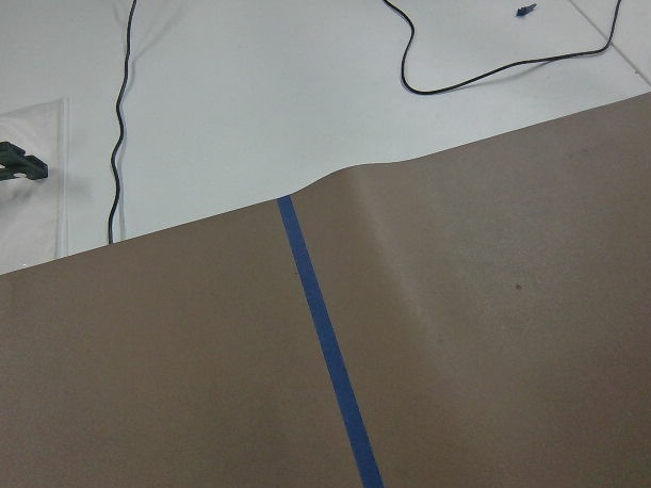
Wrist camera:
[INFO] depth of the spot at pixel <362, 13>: 62.8 centimeters
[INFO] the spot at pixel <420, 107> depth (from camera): 53.8 centimeters
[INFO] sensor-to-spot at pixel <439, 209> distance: 33.8 centimeters
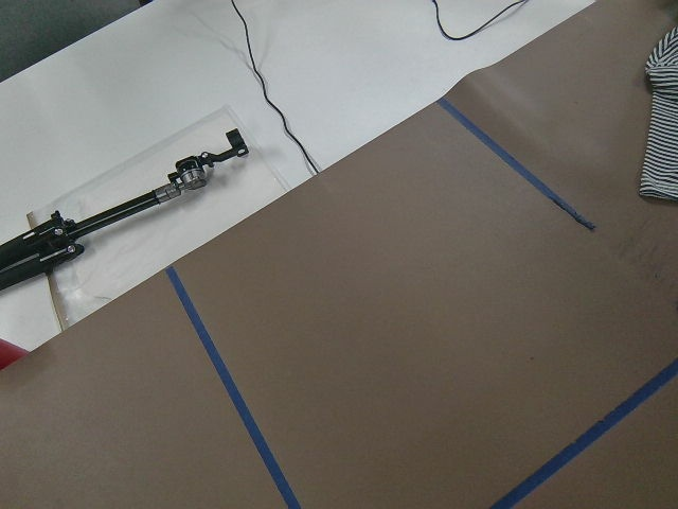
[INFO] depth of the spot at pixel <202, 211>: 74.9 centimeters
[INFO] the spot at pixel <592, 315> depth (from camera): 48.3 centimeters
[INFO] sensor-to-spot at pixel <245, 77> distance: 87.5 centimeters
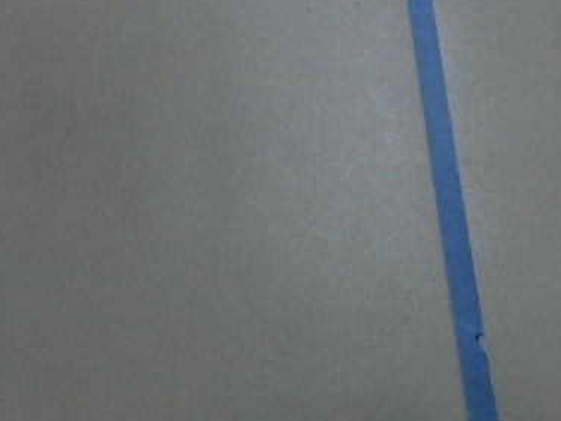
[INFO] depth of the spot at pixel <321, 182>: 27.8 centimeters
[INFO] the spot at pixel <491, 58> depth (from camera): 29.9 centimeters
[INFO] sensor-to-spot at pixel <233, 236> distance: 26.9 centimeters
